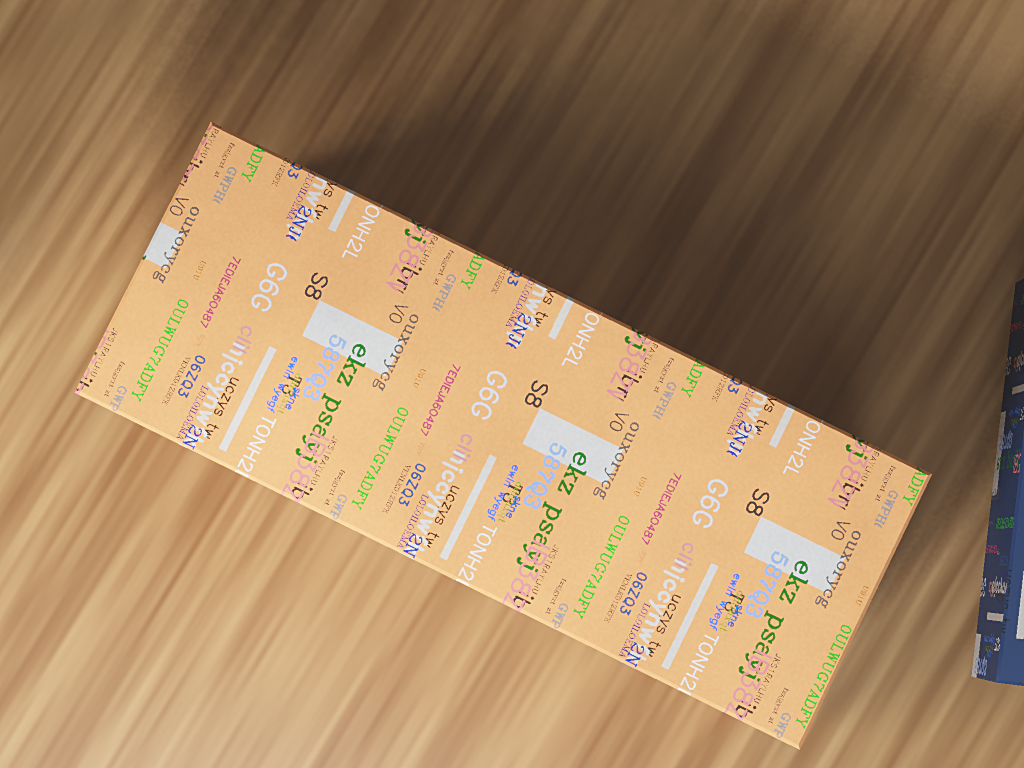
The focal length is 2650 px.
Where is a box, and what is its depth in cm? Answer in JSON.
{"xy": [504, 434], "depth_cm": 57.5}
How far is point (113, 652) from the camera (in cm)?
66.9
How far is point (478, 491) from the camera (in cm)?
57.5
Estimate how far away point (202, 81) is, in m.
0.679
